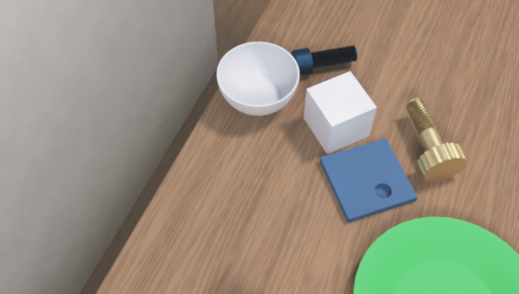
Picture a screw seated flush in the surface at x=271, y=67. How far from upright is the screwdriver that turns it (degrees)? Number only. 57
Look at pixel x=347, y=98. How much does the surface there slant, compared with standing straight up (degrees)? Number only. 90
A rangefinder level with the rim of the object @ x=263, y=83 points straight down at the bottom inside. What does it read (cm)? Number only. 4
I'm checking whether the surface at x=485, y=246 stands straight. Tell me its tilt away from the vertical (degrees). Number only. 62
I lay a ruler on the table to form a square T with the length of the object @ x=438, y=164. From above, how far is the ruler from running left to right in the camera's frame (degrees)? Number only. 14
